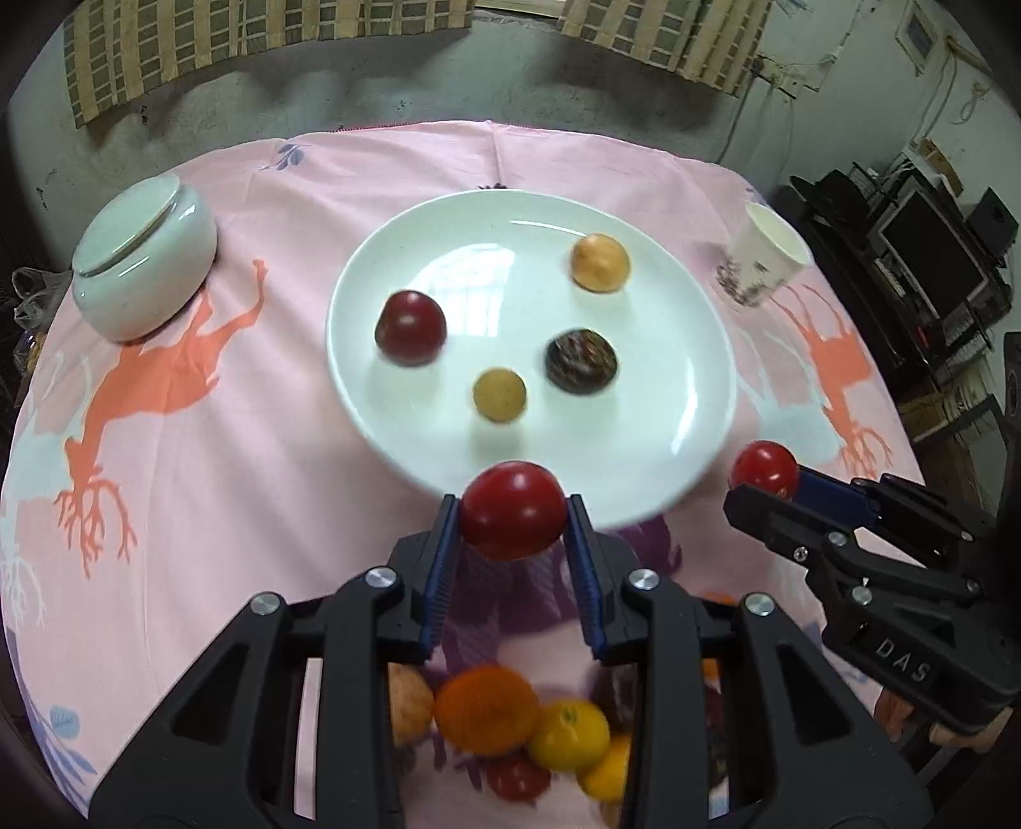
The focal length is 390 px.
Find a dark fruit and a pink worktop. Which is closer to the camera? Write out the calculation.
Dark fruit: at (581, 359), depth ≈ 21.5 cm
Pink worktop: at (268, 472), depth ≈ 17.8 cm
Compare the depths: 17.8 < 21.5
Answer: pink worktop
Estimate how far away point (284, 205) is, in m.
0.260
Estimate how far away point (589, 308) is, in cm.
26.7
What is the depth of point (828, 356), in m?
0.294
